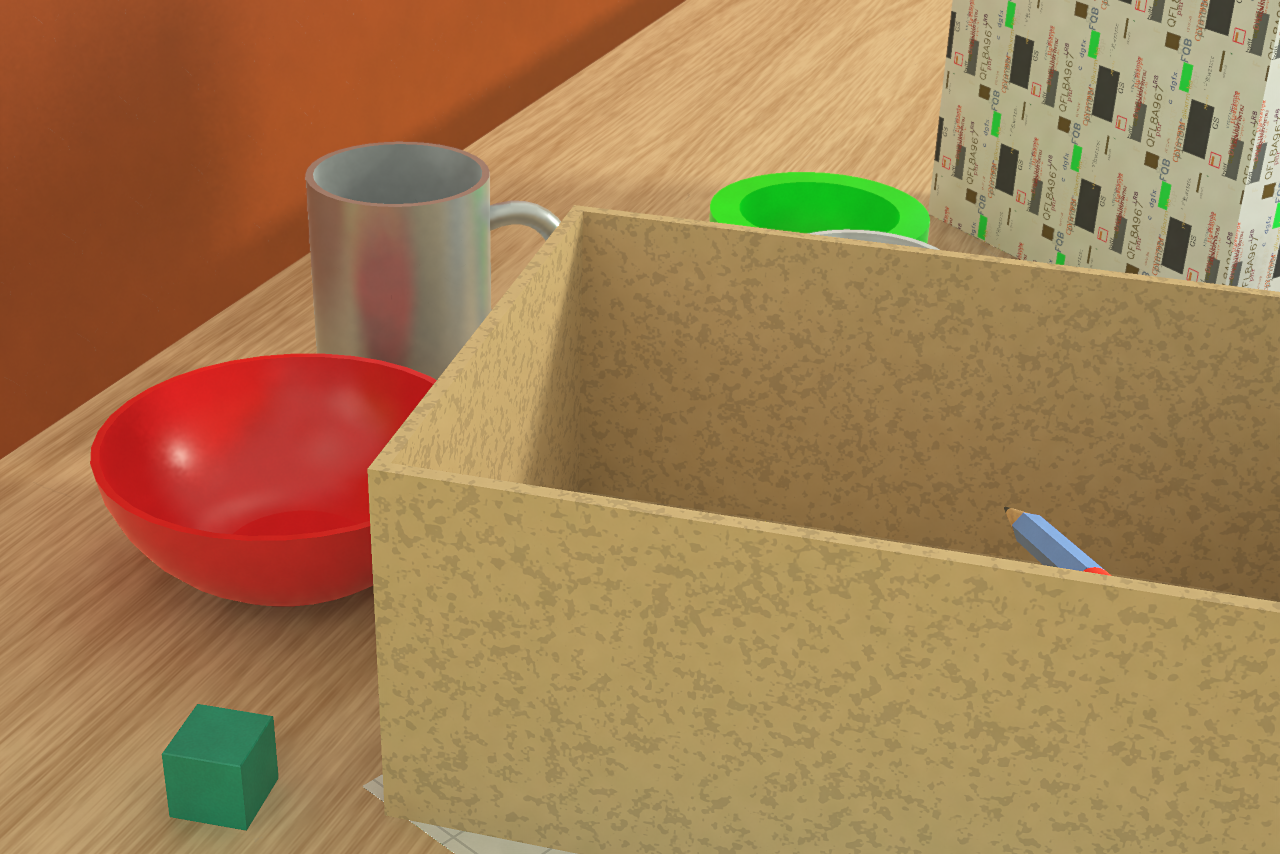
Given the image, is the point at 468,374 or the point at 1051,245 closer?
the point at 468,374

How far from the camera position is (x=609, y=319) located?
662 millimetres

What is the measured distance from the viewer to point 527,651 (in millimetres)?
494

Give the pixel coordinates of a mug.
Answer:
[404,253]

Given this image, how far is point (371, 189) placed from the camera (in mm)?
750

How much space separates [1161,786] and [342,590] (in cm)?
27.9

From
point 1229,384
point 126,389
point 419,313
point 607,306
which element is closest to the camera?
point 1229,384

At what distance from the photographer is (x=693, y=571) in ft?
1.535

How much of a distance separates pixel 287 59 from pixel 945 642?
2.295 feet

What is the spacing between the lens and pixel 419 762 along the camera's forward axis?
52.3 centimetres

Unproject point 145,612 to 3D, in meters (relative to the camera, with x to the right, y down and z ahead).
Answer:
(-0.173, 0.065, 0.625)

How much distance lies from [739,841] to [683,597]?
0.082 metres

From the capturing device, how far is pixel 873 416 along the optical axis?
65.4 cm

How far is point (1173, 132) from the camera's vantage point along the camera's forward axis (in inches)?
32.18

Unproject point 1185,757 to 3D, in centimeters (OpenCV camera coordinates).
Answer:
(13.9, 8.4, 45.7)

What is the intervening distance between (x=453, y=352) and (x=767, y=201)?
0.727 ft

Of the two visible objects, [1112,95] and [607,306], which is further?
[1112,95]

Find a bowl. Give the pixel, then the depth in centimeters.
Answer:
(256, 472), 68.7 centimeters

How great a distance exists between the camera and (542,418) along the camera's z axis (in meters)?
0.630
